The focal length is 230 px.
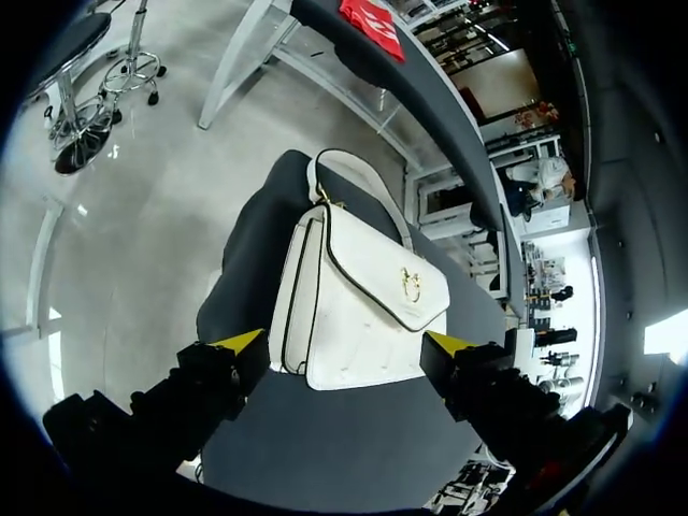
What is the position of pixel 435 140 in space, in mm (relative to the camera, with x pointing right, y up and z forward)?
(334, 419, 703)

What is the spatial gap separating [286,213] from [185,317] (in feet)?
2.635

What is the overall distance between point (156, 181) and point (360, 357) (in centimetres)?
102.9

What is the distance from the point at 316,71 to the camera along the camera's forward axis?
1124mm

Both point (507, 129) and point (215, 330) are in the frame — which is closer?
point (215, 330)

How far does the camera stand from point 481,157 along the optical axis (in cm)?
106.9

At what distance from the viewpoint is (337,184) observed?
0.818ft

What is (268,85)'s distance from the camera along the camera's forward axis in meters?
1.091

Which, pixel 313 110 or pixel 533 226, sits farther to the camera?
pixel 533 226

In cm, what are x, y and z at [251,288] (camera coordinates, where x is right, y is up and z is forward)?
(-7.3, -2.6, 16.8)

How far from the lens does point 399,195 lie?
5.947 feet

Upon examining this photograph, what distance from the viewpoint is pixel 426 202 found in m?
2.035

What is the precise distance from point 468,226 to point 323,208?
4.707 feet

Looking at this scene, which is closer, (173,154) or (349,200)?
(349,200)

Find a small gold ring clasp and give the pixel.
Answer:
[410, 285]

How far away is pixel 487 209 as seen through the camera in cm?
98.9

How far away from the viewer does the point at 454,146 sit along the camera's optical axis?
2.326 ft

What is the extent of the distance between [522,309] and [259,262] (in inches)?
105.78

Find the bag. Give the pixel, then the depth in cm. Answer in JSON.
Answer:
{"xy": [361, 312], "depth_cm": 15.8}
